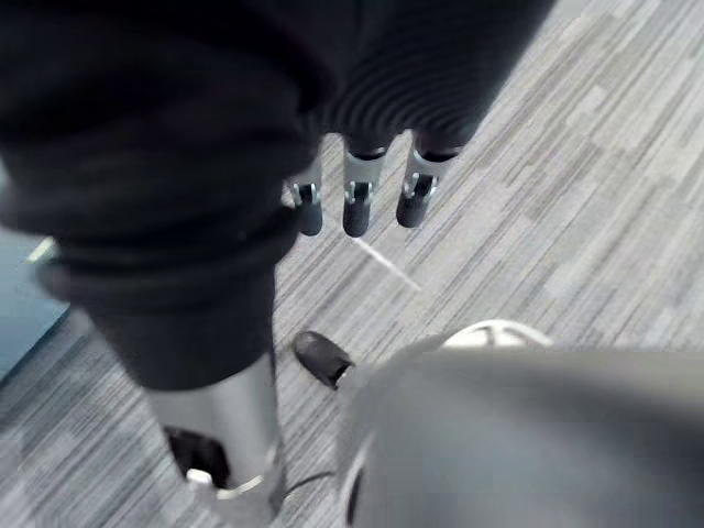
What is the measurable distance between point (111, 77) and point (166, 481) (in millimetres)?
647

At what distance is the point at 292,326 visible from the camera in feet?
1.952

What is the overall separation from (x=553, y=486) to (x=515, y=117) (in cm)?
76.9

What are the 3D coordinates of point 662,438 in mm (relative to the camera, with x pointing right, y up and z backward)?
(93, -47, -95)

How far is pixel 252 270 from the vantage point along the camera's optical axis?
0.246 feet

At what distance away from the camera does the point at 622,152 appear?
0.663 m

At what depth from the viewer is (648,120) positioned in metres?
0.682

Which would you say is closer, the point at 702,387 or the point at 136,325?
the point at 136,325

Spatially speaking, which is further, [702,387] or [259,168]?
[702,387]

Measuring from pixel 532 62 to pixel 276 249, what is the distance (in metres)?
0.912

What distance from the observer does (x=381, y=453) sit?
163 mm

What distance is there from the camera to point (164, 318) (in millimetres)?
80

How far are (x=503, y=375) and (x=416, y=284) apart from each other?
0.469 meters

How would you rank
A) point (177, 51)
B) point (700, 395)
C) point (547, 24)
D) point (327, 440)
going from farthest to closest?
point (547, 24) > point (327, 440) > point (700, 395) > point (177, 51)

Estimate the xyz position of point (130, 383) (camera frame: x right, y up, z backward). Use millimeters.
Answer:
(-364, -183, -574)

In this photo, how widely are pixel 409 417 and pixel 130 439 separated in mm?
582

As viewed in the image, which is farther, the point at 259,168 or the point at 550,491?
the point at 550,491

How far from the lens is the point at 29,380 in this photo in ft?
1.900

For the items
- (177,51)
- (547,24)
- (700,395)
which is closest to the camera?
(177,51)

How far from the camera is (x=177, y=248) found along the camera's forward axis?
0.068 m

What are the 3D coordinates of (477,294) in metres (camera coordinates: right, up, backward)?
(0.243, -0.031, -0.598)

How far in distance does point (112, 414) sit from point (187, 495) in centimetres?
18.5

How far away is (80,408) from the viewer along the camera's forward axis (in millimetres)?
564
